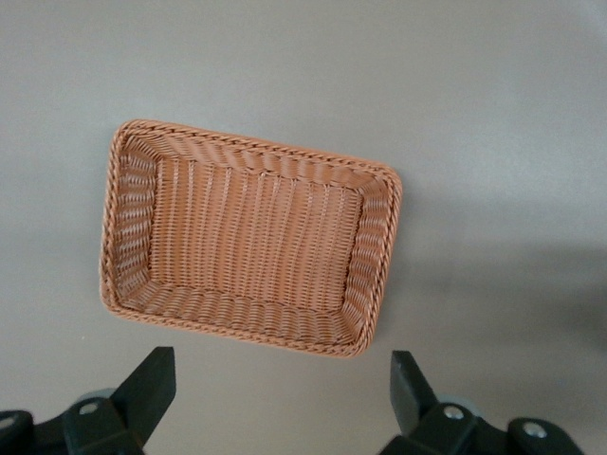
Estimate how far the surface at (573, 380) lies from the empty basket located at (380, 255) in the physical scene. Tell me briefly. Around 0.366 meters.
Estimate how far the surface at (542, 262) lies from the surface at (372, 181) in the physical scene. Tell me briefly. Around 0.276 meters.
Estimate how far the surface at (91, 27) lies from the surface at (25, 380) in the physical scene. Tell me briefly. Around 0.505 meters.
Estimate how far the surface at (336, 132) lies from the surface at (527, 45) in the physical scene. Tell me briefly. Around 0.267 meters.
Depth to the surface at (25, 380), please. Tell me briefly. Somewhere near 0.538 meters.
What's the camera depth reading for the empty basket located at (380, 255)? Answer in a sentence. I'd say 0.445 meters.
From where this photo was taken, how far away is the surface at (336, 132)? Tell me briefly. Close to 0.482 meters.
